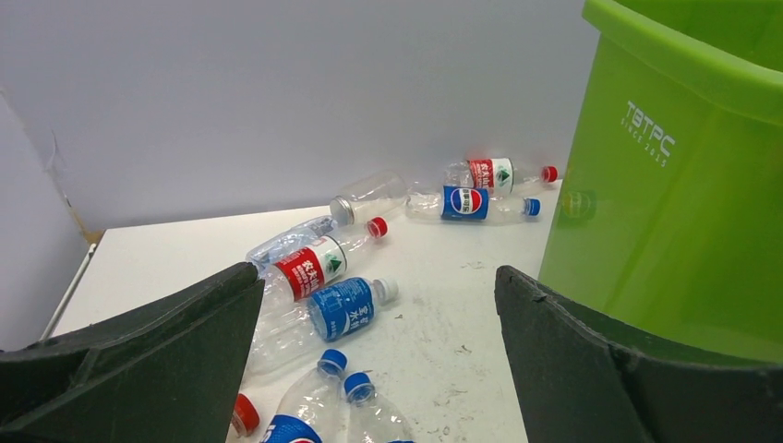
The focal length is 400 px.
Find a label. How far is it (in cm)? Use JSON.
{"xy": [314, 265], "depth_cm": 54.4}
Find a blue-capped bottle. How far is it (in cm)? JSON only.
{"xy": [447, 203], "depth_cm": 68.7}
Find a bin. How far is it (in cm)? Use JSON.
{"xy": [664, 254], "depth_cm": 27.8}
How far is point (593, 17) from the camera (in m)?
0.356
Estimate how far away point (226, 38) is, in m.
0.551
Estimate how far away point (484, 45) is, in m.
0.633
